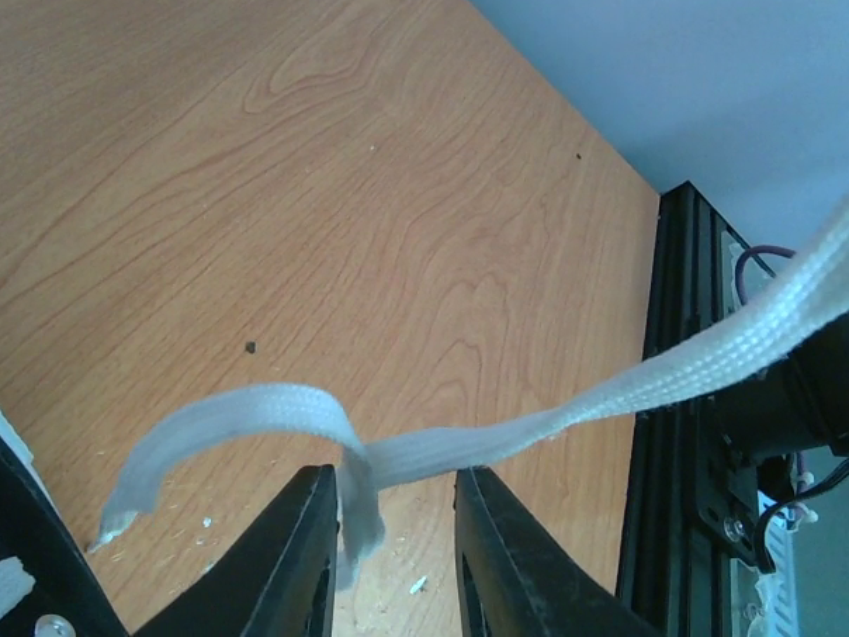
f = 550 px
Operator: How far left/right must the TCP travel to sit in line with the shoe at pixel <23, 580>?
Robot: For the shoe at pixel <23, 580>: 3.4 inches left.
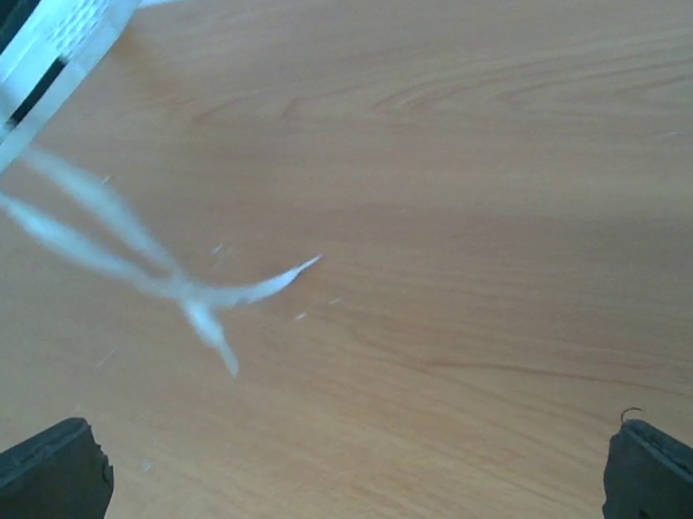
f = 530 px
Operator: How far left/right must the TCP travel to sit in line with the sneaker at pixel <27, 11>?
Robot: For the sneaker at pixel <27, 11>: 4.3 inches left.
